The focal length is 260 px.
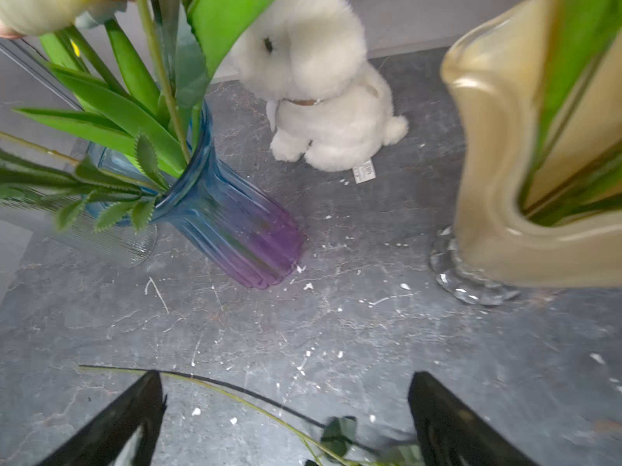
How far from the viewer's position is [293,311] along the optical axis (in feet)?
1.064

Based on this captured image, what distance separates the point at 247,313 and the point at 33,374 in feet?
1.231

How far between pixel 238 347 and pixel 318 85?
289 mm

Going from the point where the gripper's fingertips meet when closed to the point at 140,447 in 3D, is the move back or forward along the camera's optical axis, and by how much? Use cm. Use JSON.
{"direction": "back", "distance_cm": 2.1}

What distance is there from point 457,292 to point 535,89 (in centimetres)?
20.4

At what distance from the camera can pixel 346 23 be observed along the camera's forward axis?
0.200 metres

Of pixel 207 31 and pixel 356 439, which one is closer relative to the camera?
pixel 207 31

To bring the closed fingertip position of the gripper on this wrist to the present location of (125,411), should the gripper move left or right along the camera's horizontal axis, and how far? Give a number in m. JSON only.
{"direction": "left", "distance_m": 0.043}

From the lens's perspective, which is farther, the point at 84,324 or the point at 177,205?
the point at 84,324

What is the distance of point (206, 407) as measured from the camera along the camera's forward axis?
30.7 cm

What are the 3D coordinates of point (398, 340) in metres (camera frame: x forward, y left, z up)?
(0.289, -0.092, -0.109)

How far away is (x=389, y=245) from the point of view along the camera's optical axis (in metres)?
0.325

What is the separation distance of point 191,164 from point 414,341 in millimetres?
269

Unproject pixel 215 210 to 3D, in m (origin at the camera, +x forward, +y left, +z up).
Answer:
(0.195, 0.074, 0.016)

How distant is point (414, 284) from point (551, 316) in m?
0.121

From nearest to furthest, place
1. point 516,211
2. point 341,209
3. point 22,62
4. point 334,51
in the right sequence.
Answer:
1. point 516,211
2. point 334,51
3. point 341,209
4. point 22,62

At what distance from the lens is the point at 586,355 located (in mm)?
255

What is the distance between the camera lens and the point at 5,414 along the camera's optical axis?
365mm

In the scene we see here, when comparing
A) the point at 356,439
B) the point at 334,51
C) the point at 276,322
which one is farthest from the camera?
the point at 276,322

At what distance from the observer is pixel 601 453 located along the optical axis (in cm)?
23.2

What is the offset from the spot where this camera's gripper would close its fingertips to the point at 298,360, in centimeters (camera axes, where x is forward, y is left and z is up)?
(20.9, 0.9, -8.8)

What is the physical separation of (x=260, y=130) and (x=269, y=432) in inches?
15.69

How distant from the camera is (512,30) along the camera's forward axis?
0.117 m

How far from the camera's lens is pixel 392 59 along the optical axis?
41.9cm

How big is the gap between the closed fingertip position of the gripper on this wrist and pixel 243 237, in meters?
0.157

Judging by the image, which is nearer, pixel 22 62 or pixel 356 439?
pixel 356 439

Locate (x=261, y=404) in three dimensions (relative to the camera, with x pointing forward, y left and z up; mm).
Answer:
(297, 59, -184)
